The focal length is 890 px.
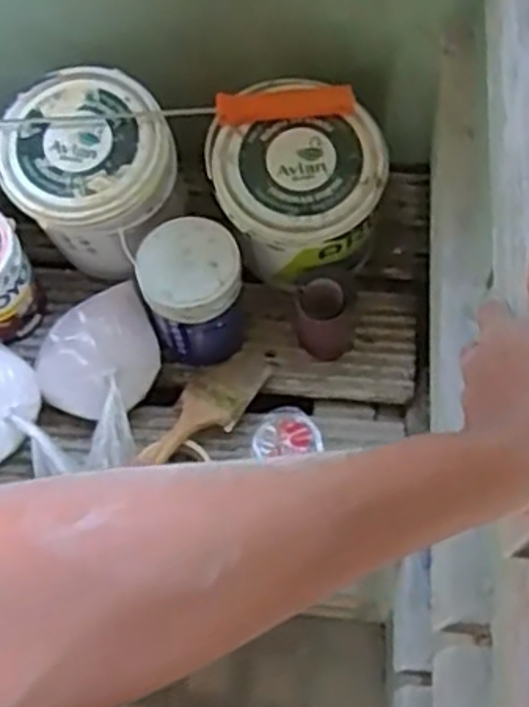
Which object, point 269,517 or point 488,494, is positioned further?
point 488,494

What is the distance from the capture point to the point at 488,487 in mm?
375

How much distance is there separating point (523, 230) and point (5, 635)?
0.350 meters

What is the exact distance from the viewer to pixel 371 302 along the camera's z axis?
1092 millimetres

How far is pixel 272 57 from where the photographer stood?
970mm

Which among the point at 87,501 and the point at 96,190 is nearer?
the point at 87,501

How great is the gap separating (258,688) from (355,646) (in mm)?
175

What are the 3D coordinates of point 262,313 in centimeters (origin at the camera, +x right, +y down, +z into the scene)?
(-0.1, -4.9, 108.3)

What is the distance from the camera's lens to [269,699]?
4.899 feet

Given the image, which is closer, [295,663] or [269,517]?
[269,517]

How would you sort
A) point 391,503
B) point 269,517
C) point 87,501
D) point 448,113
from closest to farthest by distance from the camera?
1. point 87,501
2. point 269,517
3. point 391,503
4. point 448,113

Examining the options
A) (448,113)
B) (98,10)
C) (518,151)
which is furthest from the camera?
(98,10)

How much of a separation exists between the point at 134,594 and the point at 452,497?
0.143 metres

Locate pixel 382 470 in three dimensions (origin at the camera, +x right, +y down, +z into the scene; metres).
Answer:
(0.046, 0.046, 0.350)

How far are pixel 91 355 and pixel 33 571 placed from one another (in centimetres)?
72.1

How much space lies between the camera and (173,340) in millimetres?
1035

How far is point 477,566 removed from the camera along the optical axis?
2.290 feet

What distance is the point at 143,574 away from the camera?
0.952 ft

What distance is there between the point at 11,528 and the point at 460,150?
712 mm

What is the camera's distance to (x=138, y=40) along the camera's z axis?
3.301ft

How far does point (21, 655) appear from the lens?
0.885 feet

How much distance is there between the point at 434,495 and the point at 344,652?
1226 millimetres

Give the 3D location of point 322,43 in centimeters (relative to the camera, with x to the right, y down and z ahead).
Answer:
(6.2, -33.1, 93.9)
